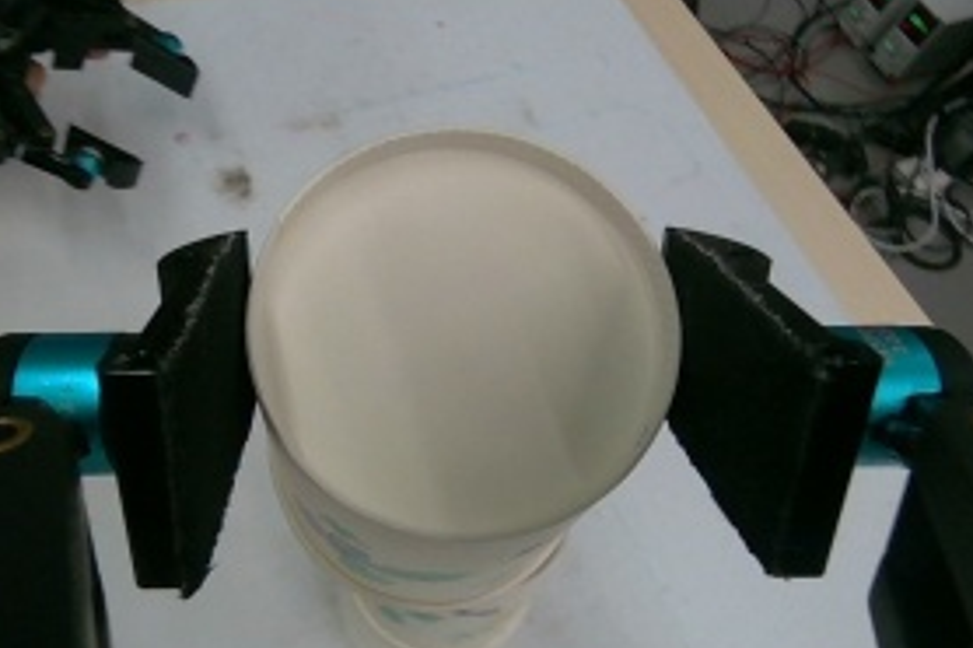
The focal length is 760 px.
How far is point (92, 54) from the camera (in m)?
0.438
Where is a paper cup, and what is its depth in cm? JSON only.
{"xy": [463, 313], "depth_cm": 10.1}
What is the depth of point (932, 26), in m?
1.458
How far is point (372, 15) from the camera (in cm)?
56.2
